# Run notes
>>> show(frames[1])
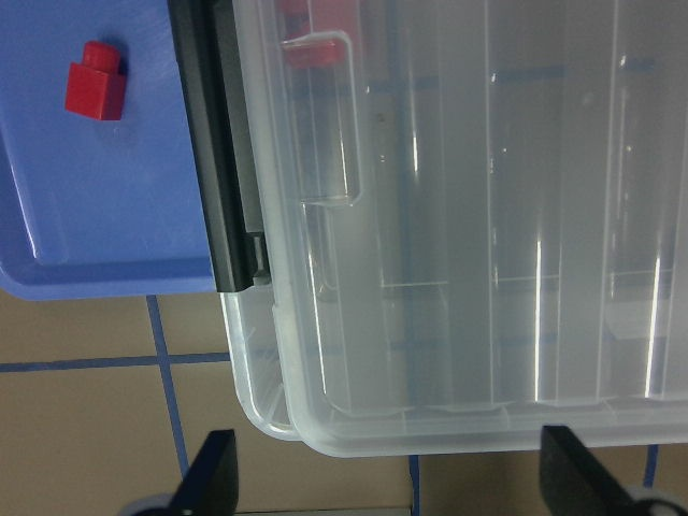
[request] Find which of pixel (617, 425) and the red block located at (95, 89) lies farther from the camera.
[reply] the red block located at (95, 89)
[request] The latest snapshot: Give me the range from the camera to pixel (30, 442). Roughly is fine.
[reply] 0.52 m
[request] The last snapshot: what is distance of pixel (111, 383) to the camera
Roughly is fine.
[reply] 0.49 m
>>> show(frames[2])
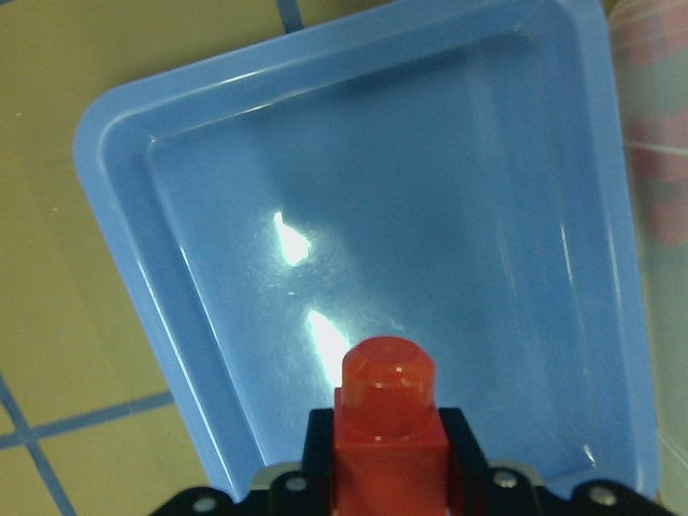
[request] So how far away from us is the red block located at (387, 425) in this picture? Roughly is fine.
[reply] 0.13 m
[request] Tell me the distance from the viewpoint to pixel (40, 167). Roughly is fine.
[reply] 0.27 m
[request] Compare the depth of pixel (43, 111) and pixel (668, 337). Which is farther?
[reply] pixel (668, 337)
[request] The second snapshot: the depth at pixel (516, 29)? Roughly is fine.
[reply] 0.26 m
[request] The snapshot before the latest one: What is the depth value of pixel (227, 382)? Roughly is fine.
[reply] 0.49 m
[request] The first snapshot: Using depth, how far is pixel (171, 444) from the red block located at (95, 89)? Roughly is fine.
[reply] 0.35 m
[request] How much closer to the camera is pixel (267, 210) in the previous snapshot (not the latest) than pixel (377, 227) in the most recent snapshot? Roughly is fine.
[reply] 0.04 m
